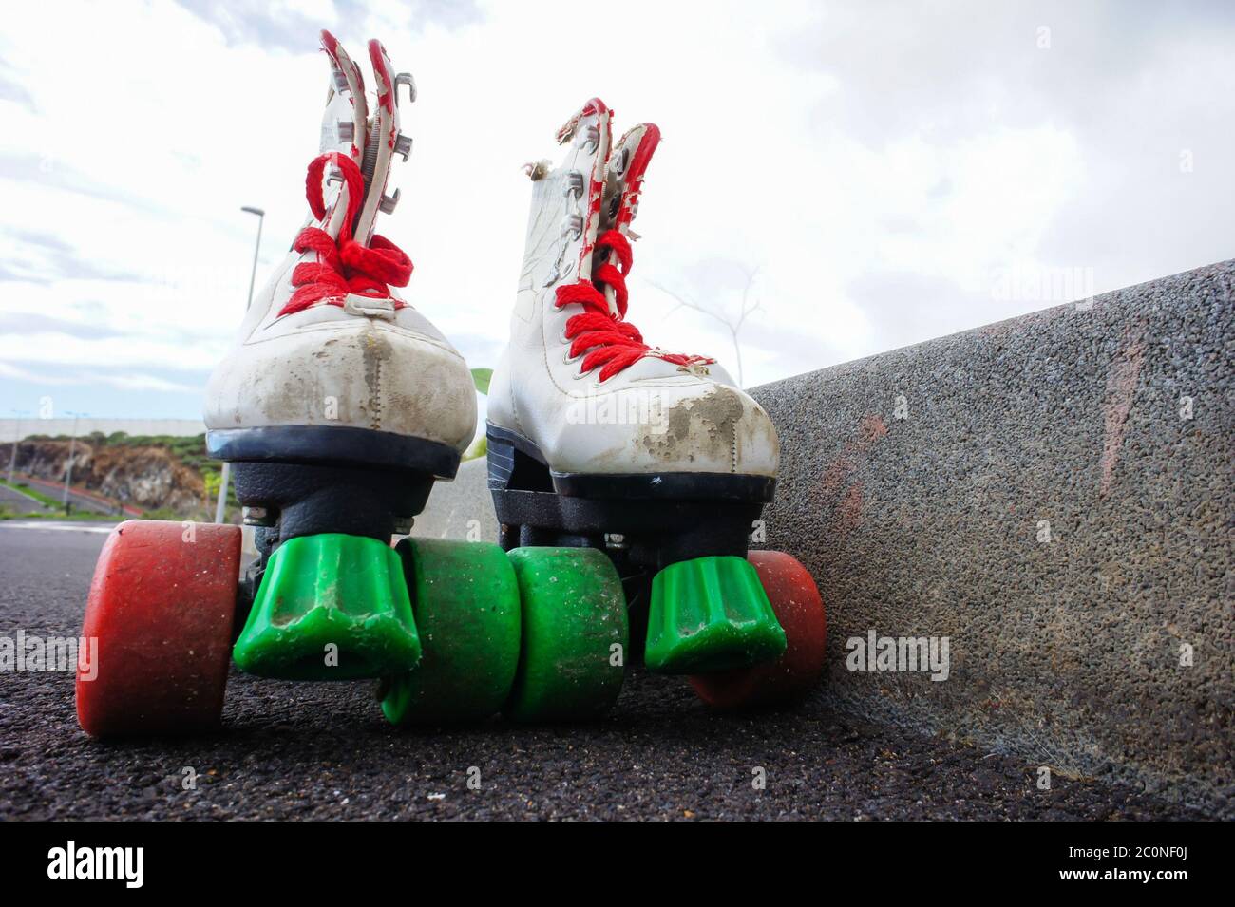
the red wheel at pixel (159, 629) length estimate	7 cm
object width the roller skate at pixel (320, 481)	10 cm
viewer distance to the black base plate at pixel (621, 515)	36 cm
